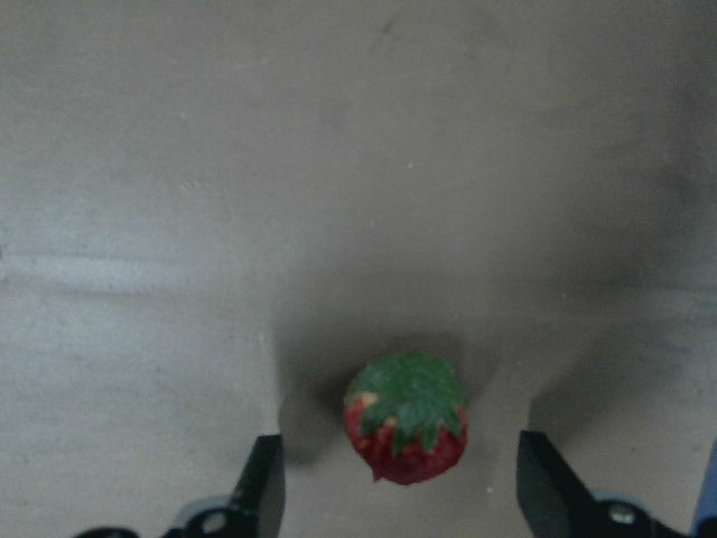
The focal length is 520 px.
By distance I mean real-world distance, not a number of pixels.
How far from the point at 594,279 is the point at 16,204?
0.15 m

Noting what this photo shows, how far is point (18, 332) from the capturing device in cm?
13.8

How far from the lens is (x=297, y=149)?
0.13 metres

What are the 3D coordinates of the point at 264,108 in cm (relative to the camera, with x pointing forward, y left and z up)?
(12.6, 2.3, 3.9)

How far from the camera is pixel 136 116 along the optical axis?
125 millimetres

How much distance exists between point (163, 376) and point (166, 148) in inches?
2.40

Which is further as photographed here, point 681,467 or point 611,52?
point 681,467

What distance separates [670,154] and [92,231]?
0.485 feet

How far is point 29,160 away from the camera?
127mm

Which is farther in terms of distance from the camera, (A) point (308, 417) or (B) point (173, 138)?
(A) point (308, 417)

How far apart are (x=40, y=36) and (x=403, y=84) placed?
85 mm

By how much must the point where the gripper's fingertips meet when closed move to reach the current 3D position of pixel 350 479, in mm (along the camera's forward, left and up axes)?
(-8, 15, -3)

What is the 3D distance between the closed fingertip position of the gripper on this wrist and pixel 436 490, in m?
0.01

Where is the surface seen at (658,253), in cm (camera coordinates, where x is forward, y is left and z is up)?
(13.8, -7.9, 0.4)

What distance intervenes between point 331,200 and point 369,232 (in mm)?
13

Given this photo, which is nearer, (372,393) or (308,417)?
(372,393)

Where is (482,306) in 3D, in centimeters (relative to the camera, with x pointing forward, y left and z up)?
(14.0, -3.3, -1.0)

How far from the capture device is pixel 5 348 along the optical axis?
5.48 inches

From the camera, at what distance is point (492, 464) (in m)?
0.15

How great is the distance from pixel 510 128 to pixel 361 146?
0.04 metres

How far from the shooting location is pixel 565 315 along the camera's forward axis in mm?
142

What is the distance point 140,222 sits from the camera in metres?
0.13

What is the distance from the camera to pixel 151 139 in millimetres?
127

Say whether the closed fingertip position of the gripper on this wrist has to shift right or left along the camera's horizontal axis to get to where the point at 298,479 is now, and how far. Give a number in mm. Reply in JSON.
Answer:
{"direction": "left", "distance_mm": 30}
